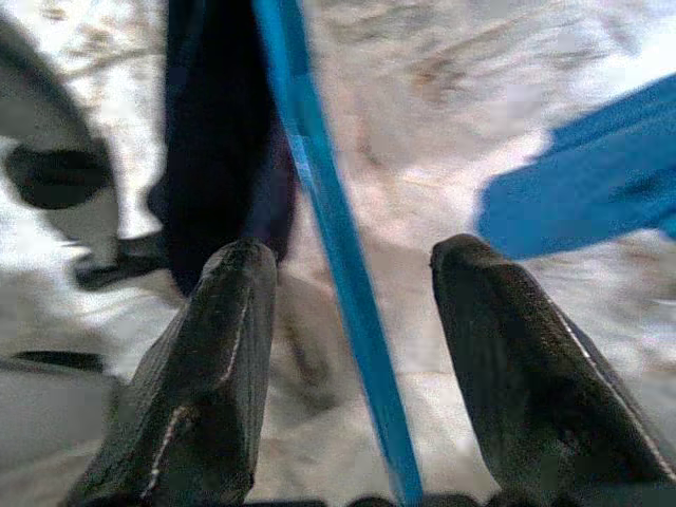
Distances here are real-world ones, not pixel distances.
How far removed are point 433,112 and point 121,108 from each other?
0.680 m

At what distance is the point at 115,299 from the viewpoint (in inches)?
28.13

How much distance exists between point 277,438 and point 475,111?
85.3 centimetres

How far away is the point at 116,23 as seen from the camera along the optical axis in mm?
922

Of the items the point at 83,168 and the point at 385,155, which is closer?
the point at 83,168

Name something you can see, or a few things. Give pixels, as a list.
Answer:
- blue bar (338, 264)

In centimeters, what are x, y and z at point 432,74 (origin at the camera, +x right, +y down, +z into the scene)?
(23.5, -43.4, 105.4)

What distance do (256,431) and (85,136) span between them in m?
0.460

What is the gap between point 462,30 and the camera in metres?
1.146

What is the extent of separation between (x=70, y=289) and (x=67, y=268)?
3.8cm

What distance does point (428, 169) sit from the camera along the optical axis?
945 millimetres

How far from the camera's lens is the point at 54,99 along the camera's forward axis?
0.385 metres

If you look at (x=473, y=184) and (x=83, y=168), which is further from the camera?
(x=473, y=184)

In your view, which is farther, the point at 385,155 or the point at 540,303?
the point at 385,155

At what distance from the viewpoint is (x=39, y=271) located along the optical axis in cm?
70.3

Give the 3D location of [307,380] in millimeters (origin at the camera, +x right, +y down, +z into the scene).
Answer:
(-52, 229, 741)

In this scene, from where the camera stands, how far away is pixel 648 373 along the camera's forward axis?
0.879 metres

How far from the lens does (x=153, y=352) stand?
65mm
